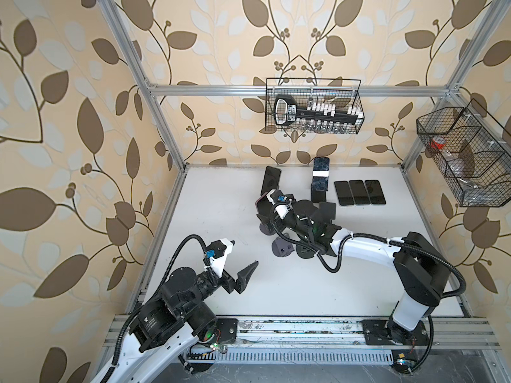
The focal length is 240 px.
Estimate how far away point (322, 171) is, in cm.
103.3
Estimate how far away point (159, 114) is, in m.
1.017
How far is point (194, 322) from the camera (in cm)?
64.9
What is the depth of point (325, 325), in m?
0.772
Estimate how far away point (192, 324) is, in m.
0.646
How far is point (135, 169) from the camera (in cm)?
90.6
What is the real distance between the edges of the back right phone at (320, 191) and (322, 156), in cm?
15.4
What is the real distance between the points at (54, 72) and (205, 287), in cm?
64.1
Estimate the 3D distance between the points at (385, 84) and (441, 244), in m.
0.707
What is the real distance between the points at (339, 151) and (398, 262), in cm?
80.0
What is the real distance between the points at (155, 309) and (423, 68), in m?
1.141
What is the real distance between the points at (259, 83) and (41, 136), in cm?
67.6
